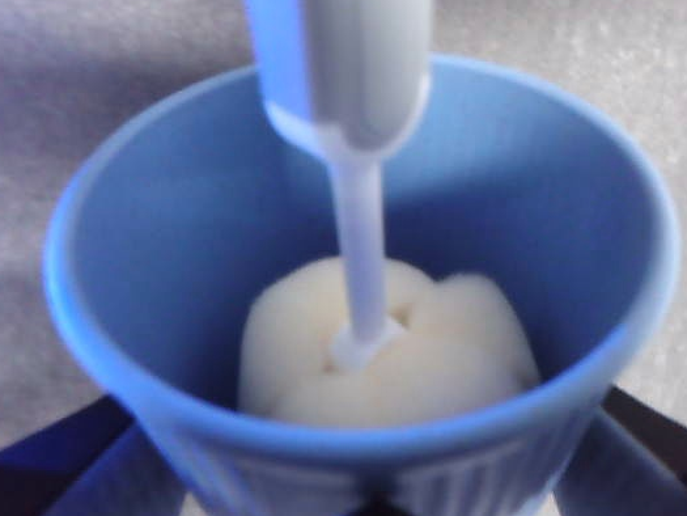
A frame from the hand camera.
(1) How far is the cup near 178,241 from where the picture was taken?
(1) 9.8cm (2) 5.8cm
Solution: 1
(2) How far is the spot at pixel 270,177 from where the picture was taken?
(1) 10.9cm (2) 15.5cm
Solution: 1
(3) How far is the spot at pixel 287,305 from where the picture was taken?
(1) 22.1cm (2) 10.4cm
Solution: 2
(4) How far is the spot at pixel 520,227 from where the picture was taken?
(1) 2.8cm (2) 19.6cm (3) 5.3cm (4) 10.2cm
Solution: 4
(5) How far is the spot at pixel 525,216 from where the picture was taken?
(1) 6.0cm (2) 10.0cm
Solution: 2
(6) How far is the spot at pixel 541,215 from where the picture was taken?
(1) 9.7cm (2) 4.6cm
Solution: 1
